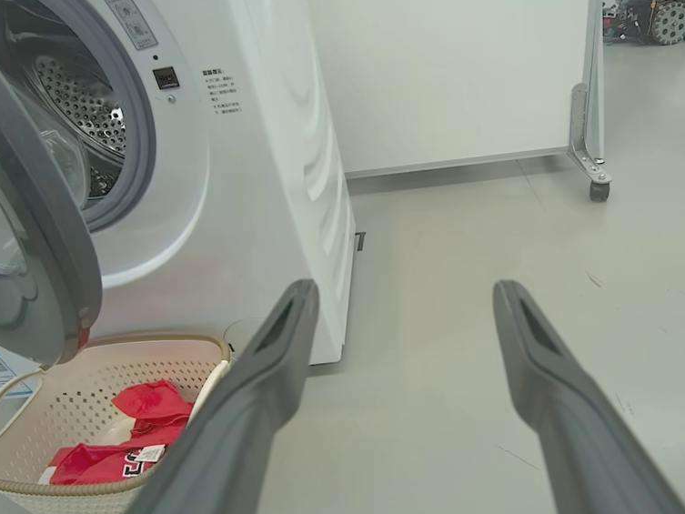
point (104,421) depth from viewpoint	0.69 m
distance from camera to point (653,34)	2.24 m
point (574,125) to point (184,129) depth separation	0.55 m
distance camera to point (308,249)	0.60 m
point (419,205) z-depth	1.17 m
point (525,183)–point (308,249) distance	0.77 m
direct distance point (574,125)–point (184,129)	0.95 m
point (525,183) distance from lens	1.14 m
